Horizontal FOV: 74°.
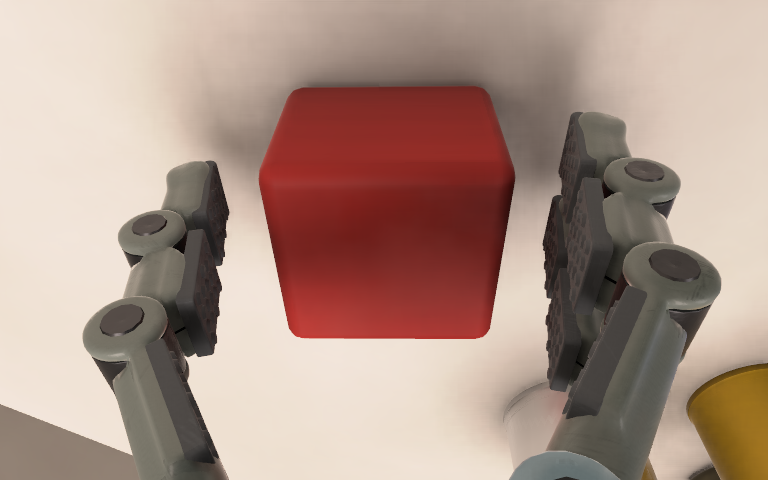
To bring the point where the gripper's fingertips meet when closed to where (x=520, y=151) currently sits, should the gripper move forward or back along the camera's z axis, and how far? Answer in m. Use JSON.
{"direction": "forward", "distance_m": 0.020}

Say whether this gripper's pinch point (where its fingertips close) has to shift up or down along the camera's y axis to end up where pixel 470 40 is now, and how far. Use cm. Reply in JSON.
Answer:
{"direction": "up", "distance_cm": 4.3}

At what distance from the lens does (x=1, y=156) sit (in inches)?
6.71

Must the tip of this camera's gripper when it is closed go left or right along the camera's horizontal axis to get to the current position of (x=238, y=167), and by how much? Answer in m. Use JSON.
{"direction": "left", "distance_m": 0.050}

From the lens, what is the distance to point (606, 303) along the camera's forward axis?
10.1 cm

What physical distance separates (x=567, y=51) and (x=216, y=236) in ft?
0.359

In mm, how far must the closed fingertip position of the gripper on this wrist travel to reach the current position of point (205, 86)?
64

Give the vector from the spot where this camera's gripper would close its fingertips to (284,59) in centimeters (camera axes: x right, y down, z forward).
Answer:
(-3.0, -3.9, 0.3)

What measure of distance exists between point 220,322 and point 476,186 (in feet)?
0.485

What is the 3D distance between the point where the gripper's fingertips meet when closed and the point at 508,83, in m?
0.049

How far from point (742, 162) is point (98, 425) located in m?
0.317

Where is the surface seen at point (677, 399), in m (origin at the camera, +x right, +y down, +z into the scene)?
(0.143, 0.078, 0.251)

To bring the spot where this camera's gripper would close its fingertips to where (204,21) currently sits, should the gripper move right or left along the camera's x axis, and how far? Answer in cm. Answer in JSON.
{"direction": "left", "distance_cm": 5.1}

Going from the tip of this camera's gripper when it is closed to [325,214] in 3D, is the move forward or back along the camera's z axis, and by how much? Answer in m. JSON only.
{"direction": "back", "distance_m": 0.025}

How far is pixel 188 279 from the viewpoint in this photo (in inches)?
4.19

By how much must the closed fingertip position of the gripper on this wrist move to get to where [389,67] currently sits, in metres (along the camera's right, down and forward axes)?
(0.001, -0.037, 0.003)

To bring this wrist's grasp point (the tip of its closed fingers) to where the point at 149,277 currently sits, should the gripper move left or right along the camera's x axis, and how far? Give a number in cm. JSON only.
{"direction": "left", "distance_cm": 5.1}

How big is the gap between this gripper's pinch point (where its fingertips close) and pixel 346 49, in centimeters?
4.2

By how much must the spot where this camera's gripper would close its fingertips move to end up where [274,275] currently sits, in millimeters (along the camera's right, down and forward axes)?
(-44, 27, 57)

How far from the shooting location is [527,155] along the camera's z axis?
0.545 feet
